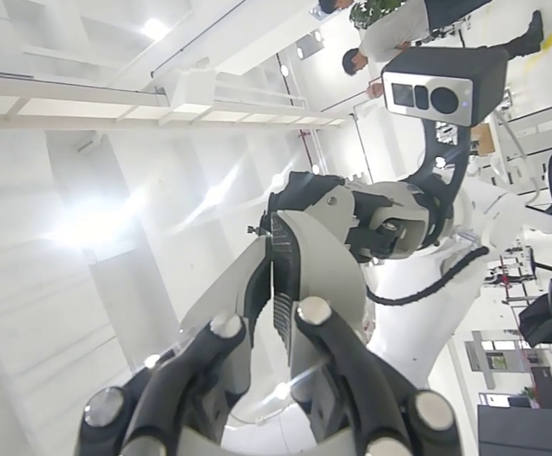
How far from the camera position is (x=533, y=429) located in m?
3.97

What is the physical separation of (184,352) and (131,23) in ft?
19.58

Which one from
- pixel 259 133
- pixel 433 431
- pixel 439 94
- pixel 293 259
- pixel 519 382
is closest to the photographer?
pixel 433 431

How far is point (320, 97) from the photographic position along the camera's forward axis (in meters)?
7.23

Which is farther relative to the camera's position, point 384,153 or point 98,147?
point 384,153

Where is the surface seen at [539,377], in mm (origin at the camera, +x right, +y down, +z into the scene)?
(3881, 2214, 4899)

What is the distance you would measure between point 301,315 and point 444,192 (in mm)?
211

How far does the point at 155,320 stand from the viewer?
4888 mm

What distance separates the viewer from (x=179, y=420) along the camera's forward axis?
6.7 centimetres

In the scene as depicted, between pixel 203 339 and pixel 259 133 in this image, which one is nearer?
pixel 203 339

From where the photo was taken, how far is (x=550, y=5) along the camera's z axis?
2851 mm

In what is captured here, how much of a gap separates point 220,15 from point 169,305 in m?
4.53

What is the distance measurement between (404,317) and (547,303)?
2353 millimetres

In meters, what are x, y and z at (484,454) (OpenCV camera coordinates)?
(2.560, 2.785, 4.068)

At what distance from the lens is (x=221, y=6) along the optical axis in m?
5.10

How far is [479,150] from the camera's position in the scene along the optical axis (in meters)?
2.63

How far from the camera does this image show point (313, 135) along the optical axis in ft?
24.33

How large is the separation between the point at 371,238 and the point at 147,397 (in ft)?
0.59

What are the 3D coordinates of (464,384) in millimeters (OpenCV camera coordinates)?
(3164, 2635, 5551)

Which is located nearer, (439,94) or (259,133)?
(439,94)

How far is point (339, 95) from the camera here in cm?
701.8

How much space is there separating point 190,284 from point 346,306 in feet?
17.23

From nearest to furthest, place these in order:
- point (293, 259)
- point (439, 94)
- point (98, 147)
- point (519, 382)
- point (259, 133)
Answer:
point (293, 259)
point (439, 94)
point (98, 147)
point (519, 382)
point (259, 133)
